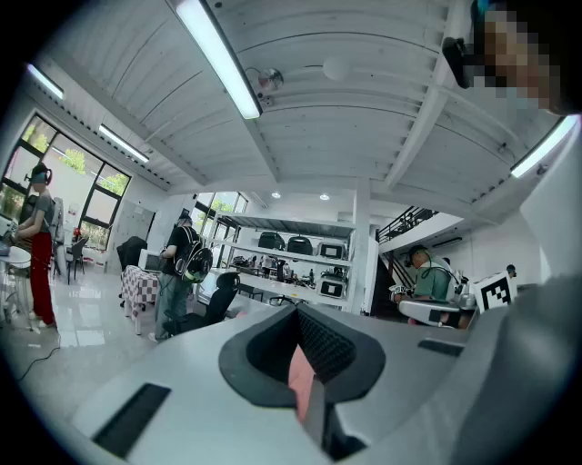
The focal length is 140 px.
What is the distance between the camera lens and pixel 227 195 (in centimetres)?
632.7

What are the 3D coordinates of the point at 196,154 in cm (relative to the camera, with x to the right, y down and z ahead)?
(-182.4, -150.8, 207.8)

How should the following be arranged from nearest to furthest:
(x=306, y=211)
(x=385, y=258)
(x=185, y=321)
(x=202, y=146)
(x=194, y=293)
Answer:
1. (x=185, y=321)
2. (x=194, y=293)
3. (x=202, y=146)
4. (x=385, y=258)
5. (x=306, y=211)

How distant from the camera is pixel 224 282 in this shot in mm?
1103

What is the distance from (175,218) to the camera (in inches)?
154.22

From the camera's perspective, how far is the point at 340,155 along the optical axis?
1724mm

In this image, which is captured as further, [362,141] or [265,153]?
[265,153]

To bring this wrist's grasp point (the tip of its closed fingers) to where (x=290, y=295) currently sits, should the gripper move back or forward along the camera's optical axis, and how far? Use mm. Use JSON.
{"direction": "forward", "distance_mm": 1270}

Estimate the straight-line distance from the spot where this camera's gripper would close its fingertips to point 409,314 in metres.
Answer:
0.218

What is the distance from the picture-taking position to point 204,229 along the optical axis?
5.293 m

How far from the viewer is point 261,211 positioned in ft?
23.545

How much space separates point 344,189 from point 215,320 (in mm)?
2424

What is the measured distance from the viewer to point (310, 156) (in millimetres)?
1871

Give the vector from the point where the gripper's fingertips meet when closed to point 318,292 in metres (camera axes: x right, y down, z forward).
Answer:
(0.283, 0.617, 1.362)

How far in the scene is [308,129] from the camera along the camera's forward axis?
1.419 m

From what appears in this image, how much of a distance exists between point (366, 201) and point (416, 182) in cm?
99.0

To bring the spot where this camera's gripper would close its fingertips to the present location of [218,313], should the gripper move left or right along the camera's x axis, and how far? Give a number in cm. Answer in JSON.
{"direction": "left", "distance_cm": 72.0}

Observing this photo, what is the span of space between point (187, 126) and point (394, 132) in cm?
276.1

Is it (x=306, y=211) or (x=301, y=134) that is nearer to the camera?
(x=301, y=134)

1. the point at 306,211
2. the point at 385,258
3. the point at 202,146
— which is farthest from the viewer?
the point at 306,211

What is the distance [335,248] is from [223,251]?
6.321 metres

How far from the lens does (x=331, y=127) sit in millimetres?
1332

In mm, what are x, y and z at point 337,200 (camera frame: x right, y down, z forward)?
(2082, -1575, 6114)

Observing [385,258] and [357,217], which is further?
[385,258]

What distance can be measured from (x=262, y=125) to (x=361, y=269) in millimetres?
2261

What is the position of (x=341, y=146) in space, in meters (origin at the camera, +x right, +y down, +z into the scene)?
(0.634, -1.148, 1.567)

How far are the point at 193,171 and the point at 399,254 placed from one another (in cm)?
737.9
